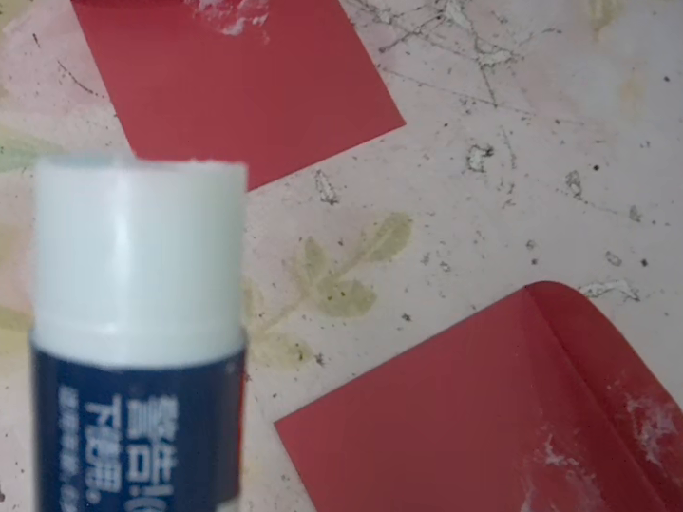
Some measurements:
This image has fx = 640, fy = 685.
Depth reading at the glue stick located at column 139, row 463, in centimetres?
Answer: Depth: 5.8 centimeters.
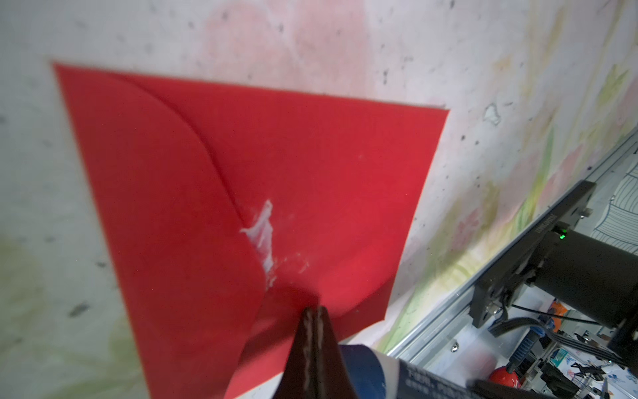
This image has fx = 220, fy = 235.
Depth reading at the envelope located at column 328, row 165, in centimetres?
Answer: Depth: 7.1 centimeters.
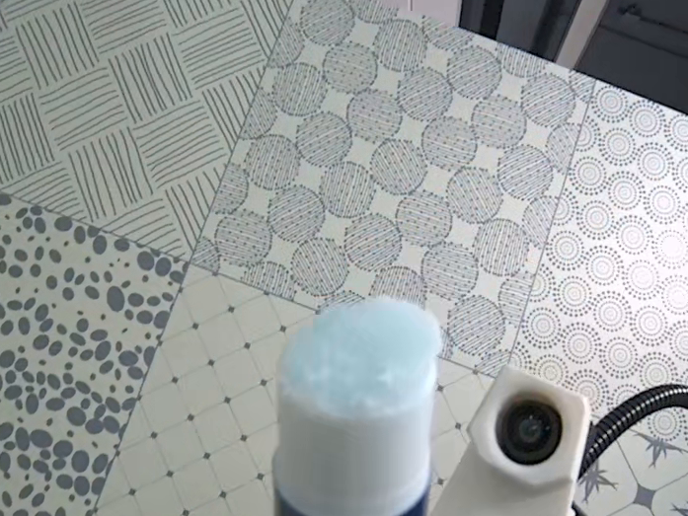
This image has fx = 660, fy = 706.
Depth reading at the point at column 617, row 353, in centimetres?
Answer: Depth: 68.0 centimeters.
